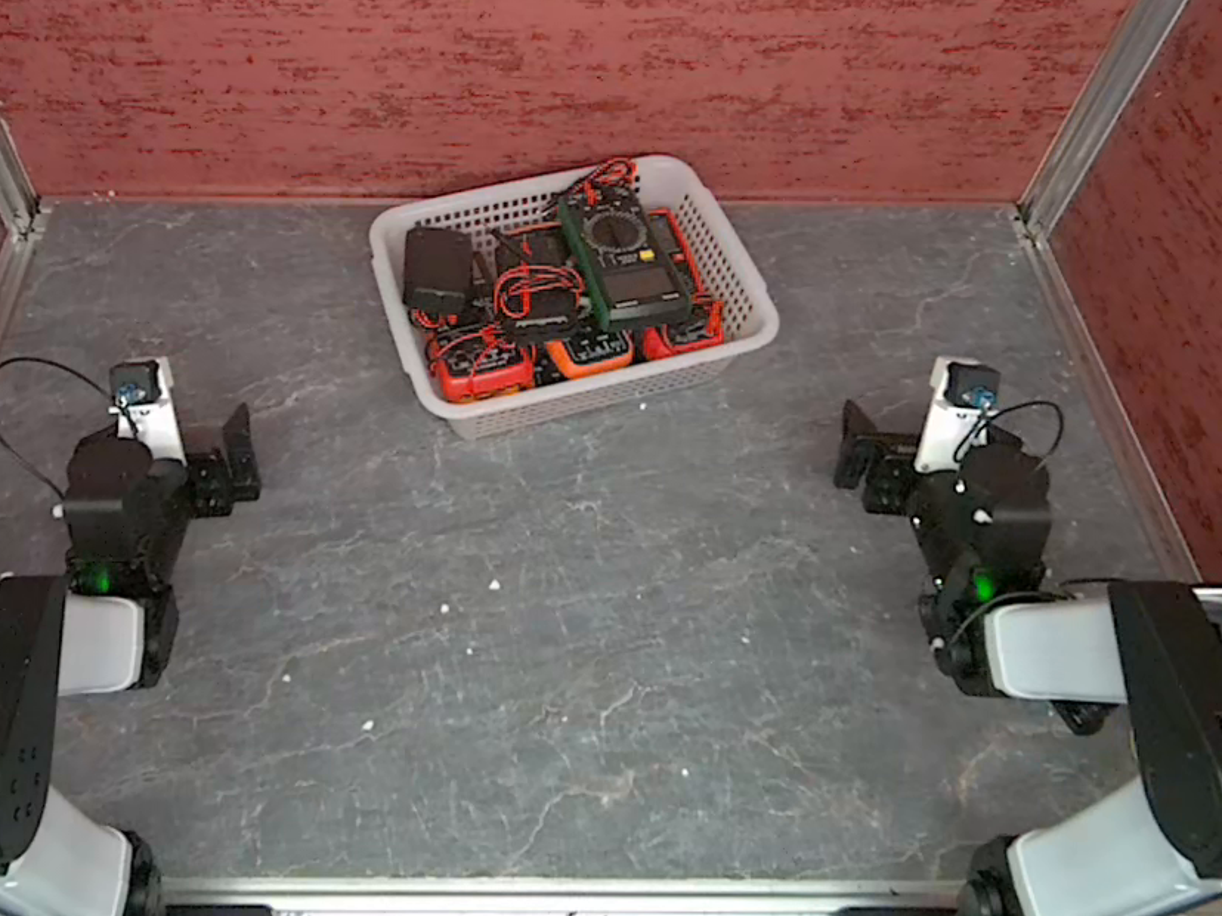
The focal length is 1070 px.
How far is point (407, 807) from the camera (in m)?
0.826
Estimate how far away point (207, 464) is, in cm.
84.7
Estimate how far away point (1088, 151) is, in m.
1.182
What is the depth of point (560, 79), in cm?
113.4
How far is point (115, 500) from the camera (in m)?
0.711
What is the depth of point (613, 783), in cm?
83.9
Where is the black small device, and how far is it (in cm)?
(435, 268), 106.1 cm
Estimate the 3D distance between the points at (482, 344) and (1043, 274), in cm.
69.4
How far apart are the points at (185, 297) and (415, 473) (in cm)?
32.8
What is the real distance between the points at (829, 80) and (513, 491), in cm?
55.5
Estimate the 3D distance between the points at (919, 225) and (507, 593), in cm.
66.1
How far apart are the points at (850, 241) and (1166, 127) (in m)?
0.320
